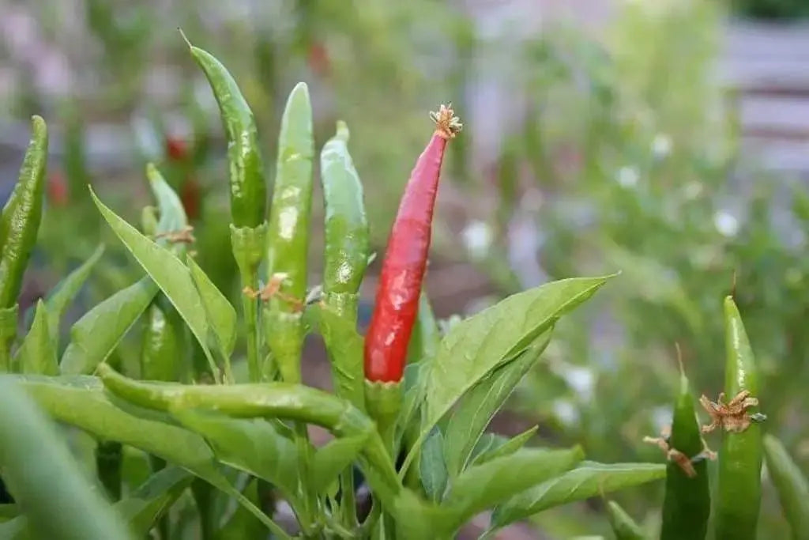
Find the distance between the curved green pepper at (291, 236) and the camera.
10.5 inches, roughly.
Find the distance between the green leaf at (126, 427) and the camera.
9.8 inches, roughly.
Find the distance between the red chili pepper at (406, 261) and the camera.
10.6 inches, roughly.
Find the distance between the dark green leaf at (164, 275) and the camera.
11.0 inches, roughly.
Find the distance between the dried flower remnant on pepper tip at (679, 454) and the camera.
11.3 inches, roughly.
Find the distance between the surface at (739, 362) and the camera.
11.2 inches, roughly.
